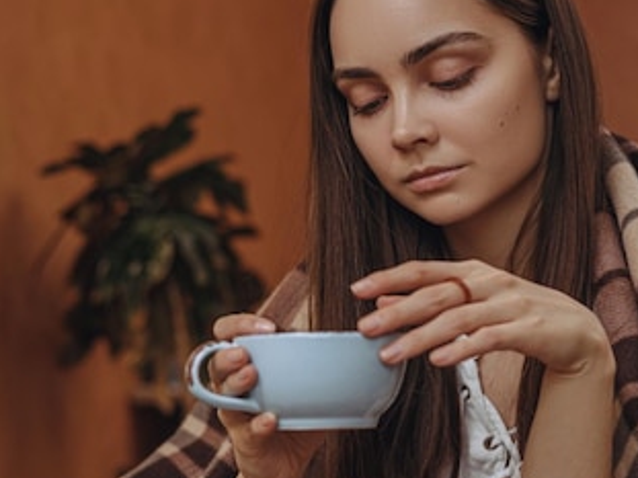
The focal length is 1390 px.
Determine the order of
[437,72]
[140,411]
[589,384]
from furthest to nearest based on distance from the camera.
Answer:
[140,411] → [437,72] → [589,384]

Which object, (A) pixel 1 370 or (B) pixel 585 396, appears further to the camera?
(A) pixel 1 370

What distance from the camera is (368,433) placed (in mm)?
1345

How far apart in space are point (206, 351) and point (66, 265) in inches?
118

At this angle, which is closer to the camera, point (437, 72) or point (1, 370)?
point (437, 72)

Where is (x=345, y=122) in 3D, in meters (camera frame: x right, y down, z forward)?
(0.03, -0.12, 1.43)

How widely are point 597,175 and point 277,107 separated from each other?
400 centimetres

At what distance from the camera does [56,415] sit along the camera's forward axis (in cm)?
388

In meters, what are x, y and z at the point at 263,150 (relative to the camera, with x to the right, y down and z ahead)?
(-0.20, -0.32, 5.14)

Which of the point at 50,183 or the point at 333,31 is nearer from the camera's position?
the point at 333,31

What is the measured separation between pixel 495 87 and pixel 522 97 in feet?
0.11

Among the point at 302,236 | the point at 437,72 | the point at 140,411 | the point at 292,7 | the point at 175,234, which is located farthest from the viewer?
the point at 292,7

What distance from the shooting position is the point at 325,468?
1.33 m

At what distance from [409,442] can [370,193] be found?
26 cm

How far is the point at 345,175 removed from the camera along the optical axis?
1420 millimetres

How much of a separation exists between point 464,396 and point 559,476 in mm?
276

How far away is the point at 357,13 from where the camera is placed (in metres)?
1.29

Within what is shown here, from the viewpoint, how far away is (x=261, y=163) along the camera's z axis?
201 inches

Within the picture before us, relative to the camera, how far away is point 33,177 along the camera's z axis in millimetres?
3793

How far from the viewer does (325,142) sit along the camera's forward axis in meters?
1.43

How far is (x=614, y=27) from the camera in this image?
492cm

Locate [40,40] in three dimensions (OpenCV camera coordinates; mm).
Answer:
(-765, -545, 3827)

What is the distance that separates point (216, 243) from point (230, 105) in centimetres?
144
